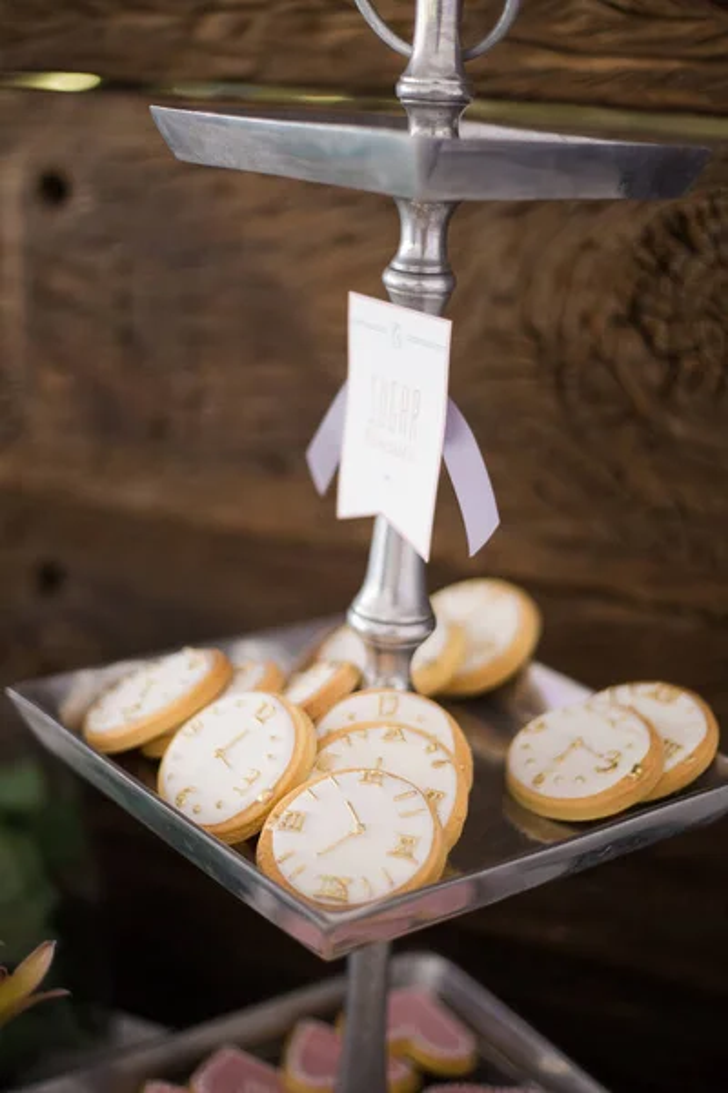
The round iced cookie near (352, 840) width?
59 mm
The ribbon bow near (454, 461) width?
65 mm
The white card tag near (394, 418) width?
34 mm
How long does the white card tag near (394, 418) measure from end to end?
86 mm
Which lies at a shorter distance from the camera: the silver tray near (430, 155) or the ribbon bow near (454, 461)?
The silver tray
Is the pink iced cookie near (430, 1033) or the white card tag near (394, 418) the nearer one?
The white card tag
